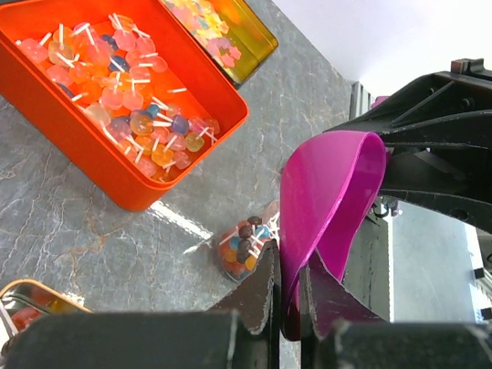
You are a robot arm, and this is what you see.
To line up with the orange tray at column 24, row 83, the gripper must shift left.
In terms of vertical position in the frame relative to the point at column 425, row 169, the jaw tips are further down.
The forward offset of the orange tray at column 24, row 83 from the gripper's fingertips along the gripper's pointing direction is 17 cm.
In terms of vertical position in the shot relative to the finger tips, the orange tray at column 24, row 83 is further up.
